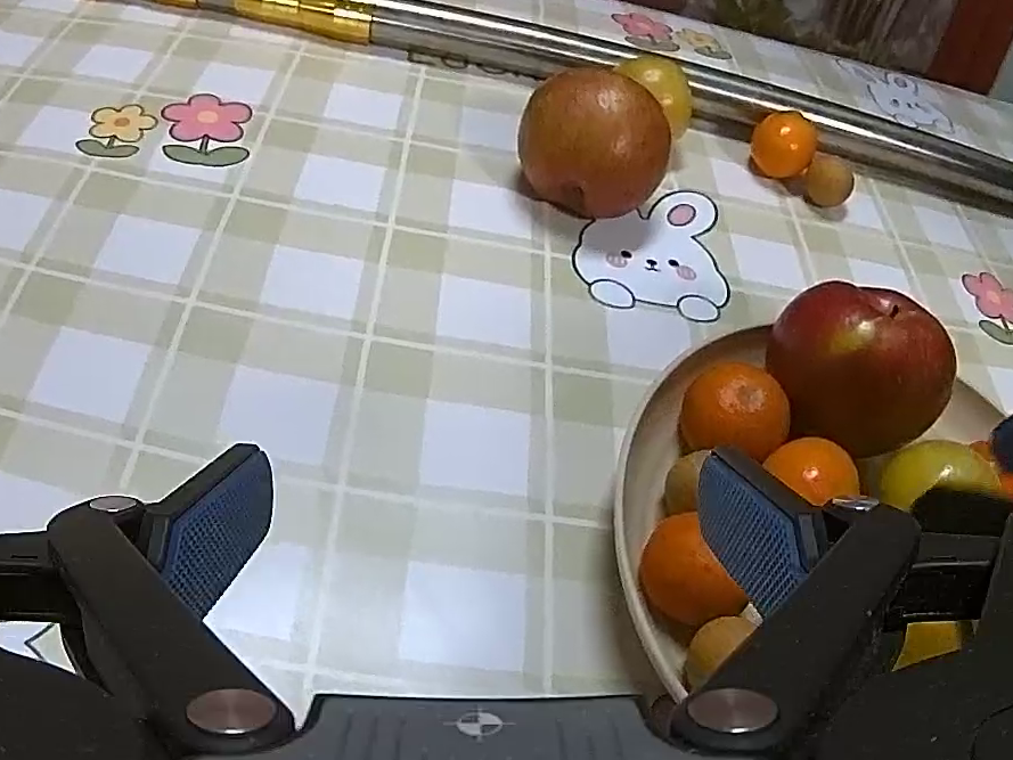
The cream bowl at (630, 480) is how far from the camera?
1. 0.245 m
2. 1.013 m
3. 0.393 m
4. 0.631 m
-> 1
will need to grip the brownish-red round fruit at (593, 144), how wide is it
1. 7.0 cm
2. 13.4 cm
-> 1
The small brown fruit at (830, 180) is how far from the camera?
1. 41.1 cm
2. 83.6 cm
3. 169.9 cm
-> 1
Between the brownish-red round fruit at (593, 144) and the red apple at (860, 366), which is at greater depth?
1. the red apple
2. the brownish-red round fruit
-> 2
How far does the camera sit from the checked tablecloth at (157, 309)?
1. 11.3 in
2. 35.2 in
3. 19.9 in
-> 1
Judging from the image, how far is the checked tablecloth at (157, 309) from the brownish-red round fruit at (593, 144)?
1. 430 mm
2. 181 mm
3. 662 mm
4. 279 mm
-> 2
